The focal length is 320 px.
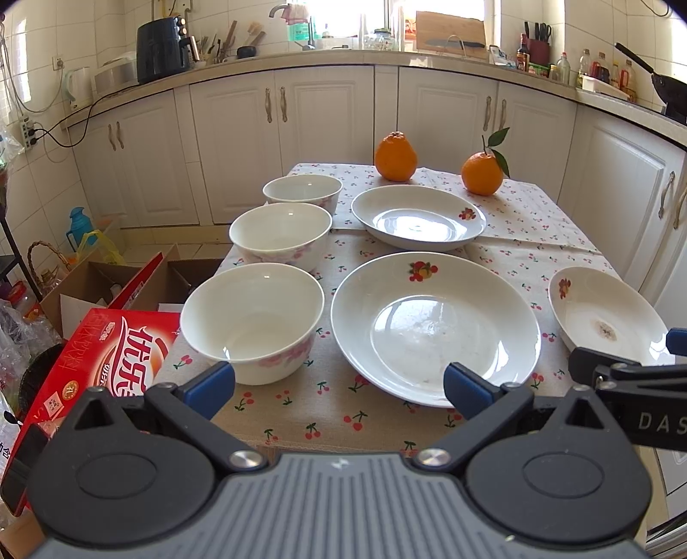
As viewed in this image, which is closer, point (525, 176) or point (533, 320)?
point (533, 320)

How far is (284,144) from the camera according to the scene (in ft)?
3.823

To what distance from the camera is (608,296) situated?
0.947ft

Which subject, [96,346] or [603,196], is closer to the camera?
[96,346]

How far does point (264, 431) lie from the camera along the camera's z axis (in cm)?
20.5

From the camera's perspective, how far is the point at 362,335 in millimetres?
263

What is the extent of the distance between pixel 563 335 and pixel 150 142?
5.204 ft

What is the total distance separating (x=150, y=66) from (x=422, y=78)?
112.3cm

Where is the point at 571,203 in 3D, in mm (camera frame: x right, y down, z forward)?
(961, -357, 1039)

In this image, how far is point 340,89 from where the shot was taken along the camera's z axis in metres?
1.007

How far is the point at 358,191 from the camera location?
1.760ft

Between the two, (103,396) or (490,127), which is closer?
(103,396)

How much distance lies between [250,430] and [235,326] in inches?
3.68

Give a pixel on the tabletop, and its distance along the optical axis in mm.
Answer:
[537,207], 516 mm

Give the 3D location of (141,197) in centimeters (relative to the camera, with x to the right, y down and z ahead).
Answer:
(-100.7, -46.7, 135.3)

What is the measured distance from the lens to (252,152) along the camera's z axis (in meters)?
1.193

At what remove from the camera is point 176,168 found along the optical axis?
1.252 meters

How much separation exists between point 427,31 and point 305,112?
2.575 ft
